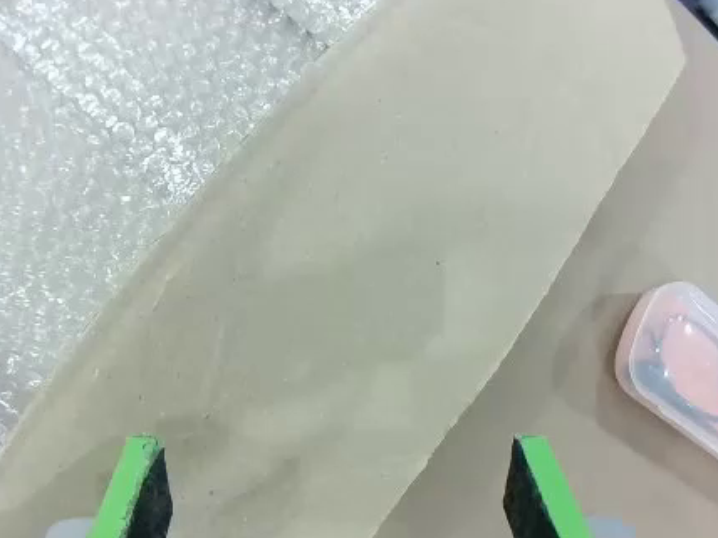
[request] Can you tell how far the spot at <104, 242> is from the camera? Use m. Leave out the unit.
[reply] 0.227
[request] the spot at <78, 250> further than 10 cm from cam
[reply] yes
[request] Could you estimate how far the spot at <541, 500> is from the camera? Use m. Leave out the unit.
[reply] 0.109
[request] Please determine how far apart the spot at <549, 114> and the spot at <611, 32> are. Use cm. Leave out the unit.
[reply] 5.8
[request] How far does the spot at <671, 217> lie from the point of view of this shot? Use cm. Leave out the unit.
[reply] 29.4
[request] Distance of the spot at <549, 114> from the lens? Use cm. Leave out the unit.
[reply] 21.5
